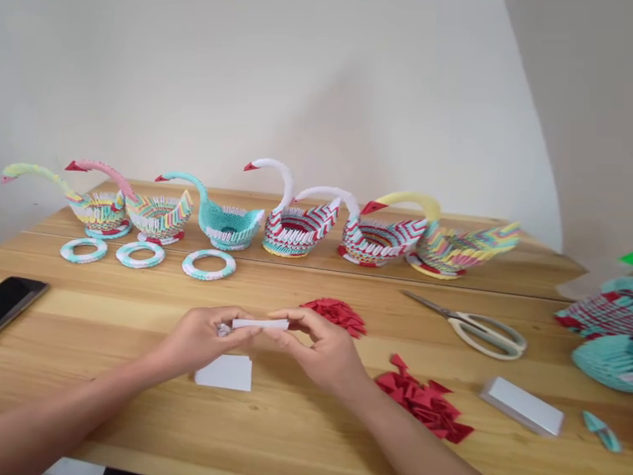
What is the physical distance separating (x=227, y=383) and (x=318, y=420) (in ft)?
0.366

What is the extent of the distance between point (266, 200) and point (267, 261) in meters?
0.303

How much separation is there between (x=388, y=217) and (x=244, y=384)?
546mm

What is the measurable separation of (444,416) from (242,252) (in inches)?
16.88

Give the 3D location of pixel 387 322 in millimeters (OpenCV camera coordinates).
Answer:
(102, 175, 470)

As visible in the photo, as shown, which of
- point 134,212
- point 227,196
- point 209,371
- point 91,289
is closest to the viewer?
point 209,371

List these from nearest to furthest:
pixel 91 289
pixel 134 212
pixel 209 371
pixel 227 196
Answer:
pixel 209 371
pixel 91 289
pixel 134 212
pixel 227 196

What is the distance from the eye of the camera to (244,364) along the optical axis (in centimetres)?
29.9

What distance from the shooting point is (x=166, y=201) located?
51.8 cm

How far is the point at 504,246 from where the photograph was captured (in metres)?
0.607

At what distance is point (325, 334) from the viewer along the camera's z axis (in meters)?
0.276

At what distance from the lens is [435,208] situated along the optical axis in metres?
0.563

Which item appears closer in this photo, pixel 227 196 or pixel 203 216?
pixel 203 216

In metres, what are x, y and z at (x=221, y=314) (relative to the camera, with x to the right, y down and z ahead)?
(-0.093, 0.106, 0.255)

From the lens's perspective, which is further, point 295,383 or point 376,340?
point 376,340

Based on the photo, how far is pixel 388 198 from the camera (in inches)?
20.92

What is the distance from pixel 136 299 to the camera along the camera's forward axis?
0.336 metres

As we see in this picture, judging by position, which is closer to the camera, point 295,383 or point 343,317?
point 295,383

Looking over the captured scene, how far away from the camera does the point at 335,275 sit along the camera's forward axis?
554mm

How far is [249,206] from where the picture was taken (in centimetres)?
75.5

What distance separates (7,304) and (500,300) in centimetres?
91.2

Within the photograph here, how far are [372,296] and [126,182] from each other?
1.703 ft

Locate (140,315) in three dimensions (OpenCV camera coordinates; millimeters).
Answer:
(-247, 152, 318)
